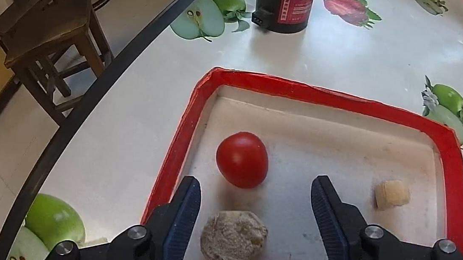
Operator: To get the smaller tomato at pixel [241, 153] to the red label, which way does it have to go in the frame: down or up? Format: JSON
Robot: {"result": "up"}
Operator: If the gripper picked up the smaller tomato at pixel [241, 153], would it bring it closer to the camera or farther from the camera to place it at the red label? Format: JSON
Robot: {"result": "farther"}
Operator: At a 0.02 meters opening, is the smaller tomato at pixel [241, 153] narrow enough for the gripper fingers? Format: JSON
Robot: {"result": false}
